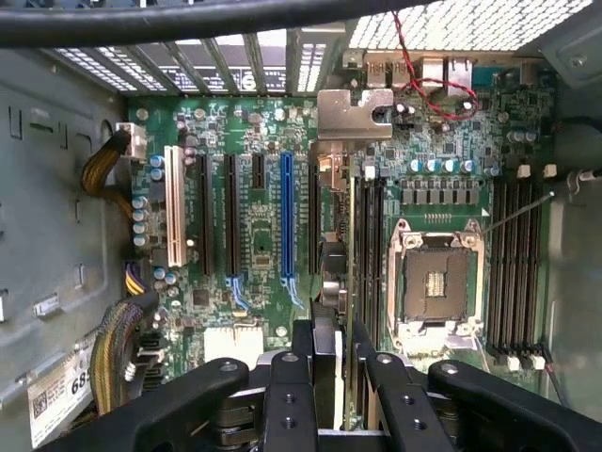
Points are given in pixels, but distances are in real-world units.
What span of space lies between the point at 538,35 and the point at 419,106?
0.271 ft

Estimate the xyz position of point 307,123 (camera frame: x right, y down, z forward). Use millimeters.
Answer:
(5, -79, 276)

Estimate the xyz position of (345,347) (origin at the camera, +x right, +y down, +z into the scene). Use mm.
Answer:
(16, 42, 132)

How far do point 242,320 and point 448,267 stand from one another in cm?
16.5

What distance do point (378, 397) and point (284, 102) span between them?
0.231 metres

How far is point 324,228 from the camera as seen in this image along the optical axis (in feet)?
0.927

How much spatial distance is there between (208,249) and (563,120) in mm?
277

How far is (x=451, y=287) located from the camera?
0.289m

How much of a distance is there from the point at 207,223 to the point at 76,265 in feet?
0.289

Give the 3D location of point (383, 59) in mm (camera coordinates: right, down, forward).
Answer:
(56, -116, 250)

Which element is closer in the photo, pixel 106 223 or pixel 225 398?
pixel 225 398

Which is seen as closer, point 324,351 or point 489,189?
point 324,351

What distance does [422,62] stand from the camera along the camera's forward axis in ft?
0.808

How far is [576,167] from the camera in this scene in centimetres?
26.5

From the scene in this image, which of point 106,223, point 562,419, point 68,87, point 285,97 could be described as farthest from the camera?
point 285,97

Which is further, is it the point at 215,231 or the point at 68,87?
the point at 215,231

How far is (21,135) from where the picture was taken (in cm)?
17.2

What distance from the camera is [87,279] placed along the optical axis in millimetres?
231

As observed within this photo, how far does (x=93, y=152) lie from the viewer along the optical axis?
23.8 cm

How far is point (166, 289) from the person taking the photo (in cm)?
28.2

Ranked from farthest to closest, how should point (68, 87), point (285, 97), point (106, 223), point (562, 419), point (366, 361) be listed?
point (285, 97)
point (106, 223)
point (68, 87)
point (366, 361)
point (562, 419)

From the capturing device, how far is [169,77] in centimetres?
23.3

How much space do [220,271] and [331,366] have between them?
174 millimetres
